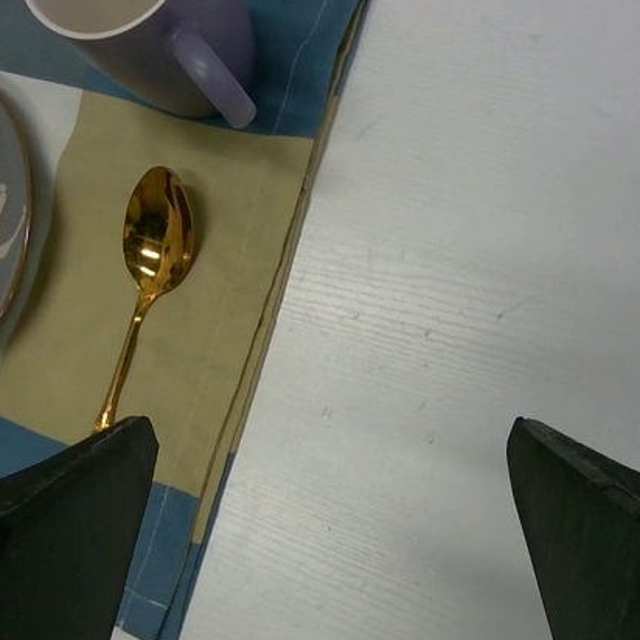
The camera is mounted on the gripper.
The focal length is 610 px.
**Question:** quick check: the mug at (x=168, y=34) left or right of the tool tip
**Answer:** left

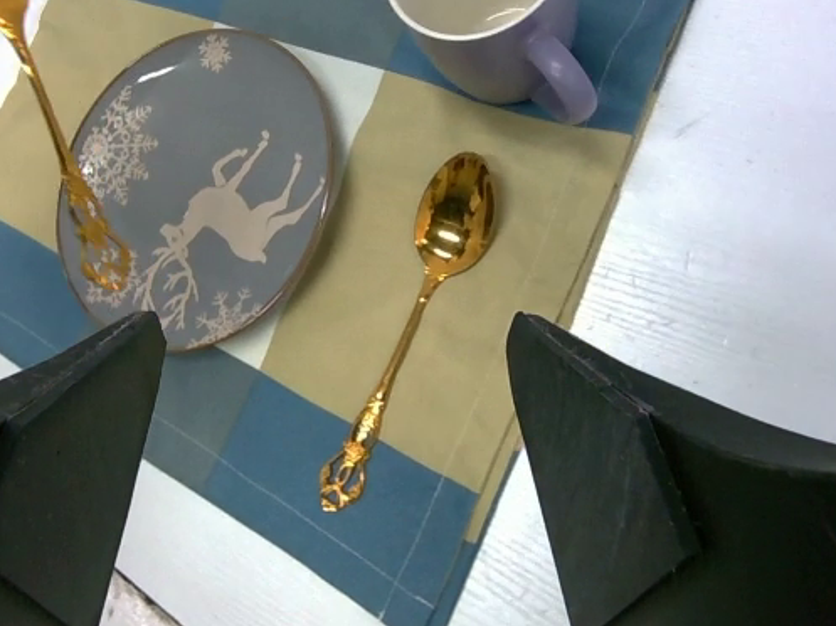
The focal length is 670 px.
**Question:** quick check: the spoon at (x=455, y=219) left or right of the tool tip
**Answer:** right

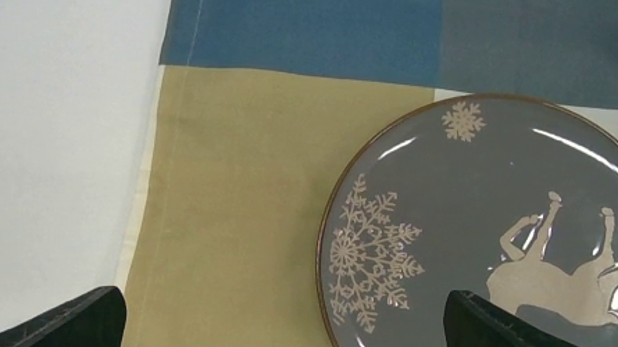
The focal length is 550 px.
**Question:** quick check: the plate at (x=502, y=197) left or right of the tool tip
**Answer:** right

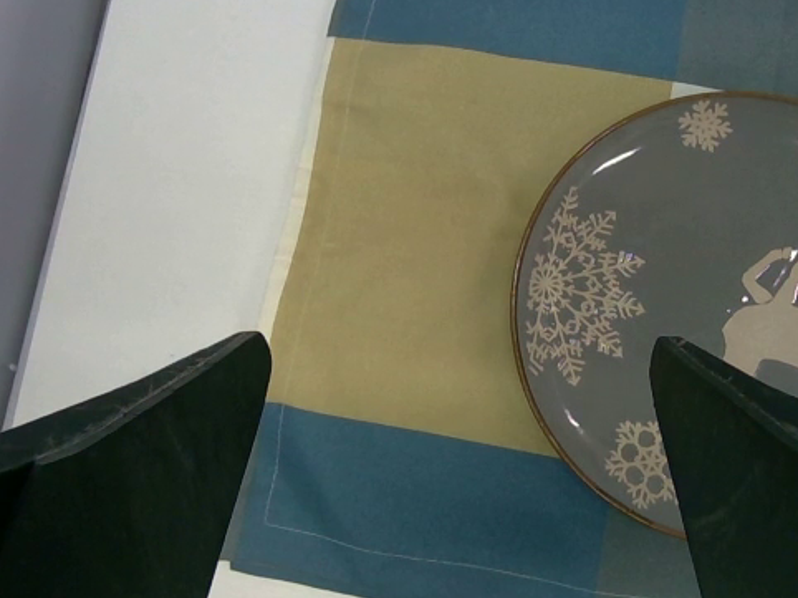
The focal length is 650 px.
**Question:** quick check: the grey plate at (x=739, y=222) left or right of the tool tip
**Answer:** right

